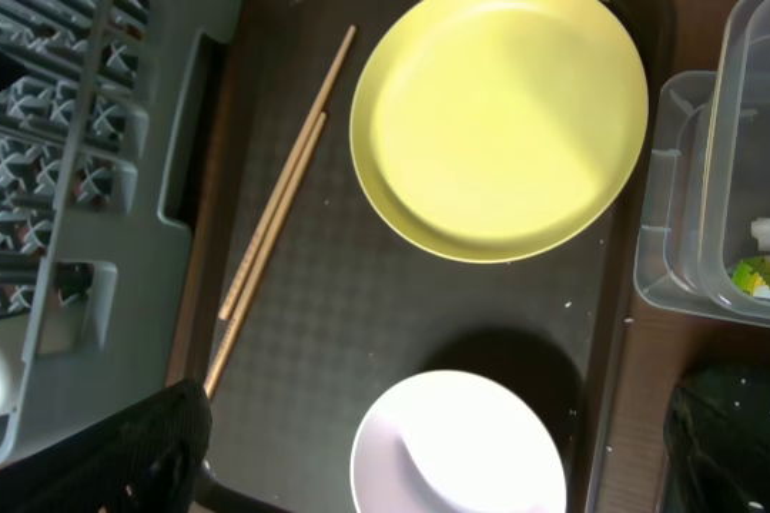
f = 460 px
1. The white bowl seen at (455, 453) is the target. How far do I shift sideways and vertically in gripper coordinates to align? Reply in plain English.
The in-plane displacement from the gripper axis to the white bowl seen at (455, 453) amounts to 1.5 cm to the right and 16.5 cm down.
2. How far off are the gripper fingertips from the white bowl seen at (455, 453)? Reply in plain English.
From the fingertips, the distance to the white bowl seen at (455, 453) comes to 21.8 cm.
